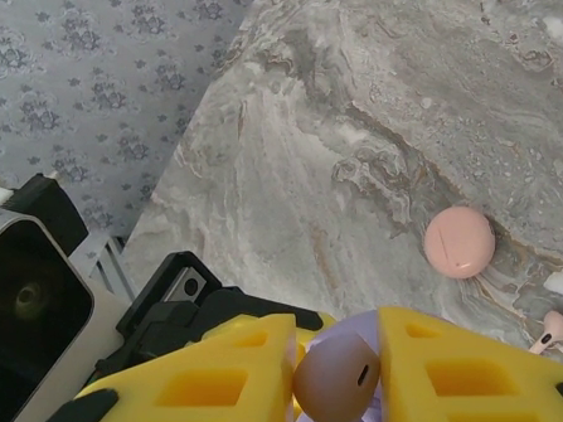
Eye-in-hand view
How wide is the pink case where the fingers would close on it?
About 4.9 centimeters
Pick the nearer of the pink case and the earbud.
The earbud
